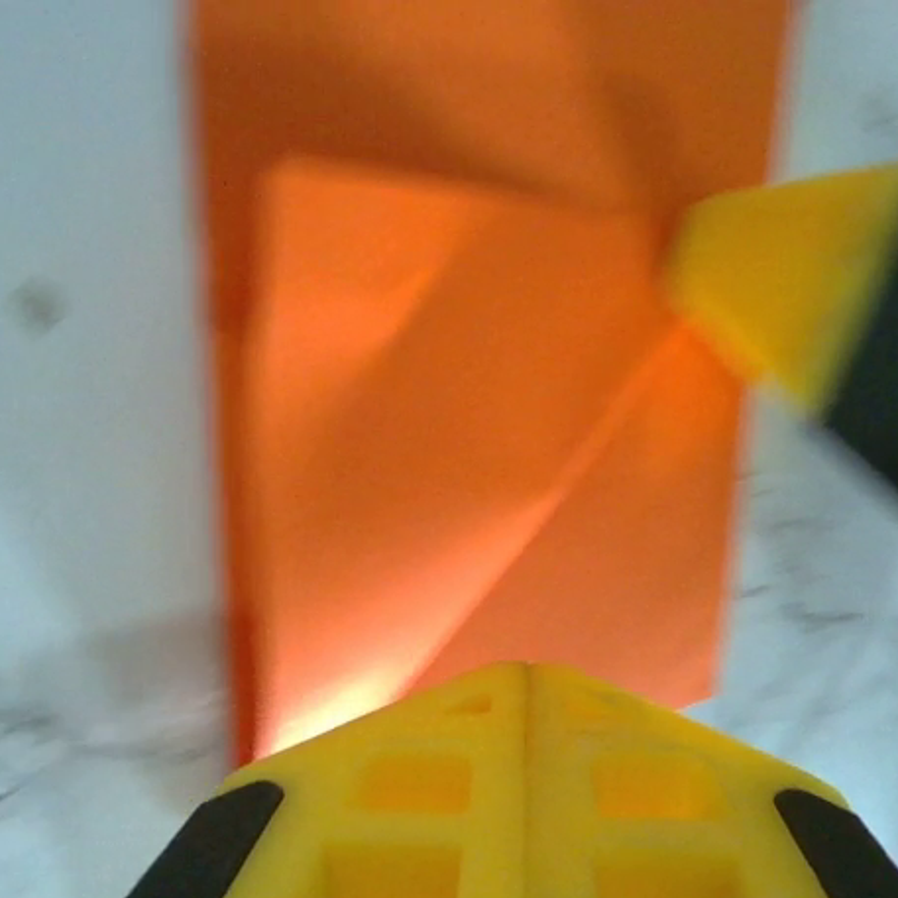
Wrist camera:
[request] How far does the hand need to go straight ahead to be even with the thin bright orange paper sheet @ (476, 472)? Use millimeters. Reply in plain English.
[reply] To be level with the thin bright orange paper sheet @ (476, 472), the gripper must still advance 32 millimeters.
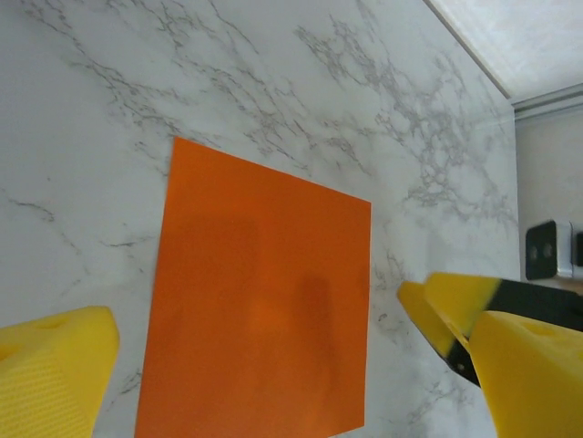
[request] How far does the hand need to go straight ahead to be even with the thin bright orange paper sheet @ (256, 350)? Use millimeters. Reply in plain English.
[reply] To be level with the thin bright orange paper sheet @ (256, 350), the gripper must still advance 93 millimeters.
